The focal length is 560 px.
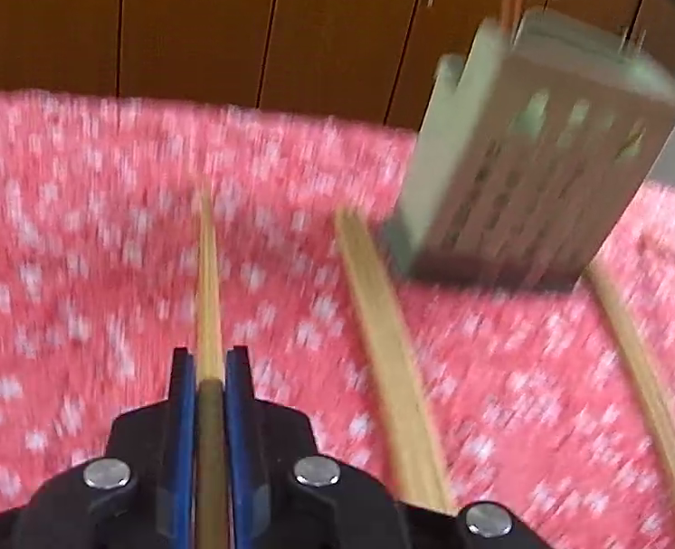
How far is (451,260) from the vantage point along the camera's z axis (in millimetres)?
298

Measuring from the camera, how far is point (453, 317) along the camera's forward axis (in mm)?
292

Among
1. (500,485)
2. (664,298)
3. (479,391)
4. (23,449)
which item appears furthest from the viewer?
(664,298)

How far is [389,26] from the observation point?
136.4cm

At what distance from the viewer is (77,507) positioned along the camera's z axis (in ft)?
0.205

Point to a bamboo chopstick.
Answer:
(208,273)

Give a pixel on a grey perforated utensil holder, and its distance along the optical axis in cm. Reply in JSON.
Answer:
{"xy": [529, 174], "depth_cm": 26.3}

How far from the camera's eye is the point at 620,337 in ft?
1.035

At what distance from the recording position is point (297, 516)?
72 millimetres

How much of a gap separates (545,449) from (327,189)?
0.202 meters

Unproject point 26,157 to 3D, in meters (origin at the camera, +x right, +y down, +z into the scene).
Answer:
(-0.185, -0.070, 0.292)

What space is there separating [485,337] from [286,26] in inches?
47.91

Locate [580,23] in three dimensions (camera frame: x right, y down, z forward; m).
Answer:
(0.786, -0.727, 1.473)

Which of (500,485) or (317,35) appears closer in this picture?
(500,485)

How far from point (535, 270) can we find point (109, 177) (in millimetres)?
255

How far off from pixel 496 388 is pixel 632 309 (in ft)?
0.503

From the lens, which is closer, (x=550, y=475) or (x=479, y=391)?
(x=550, y=475)

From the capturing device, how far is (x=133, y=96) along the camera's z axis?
132.5 cm

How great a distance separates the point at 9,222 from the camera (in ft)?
0.830
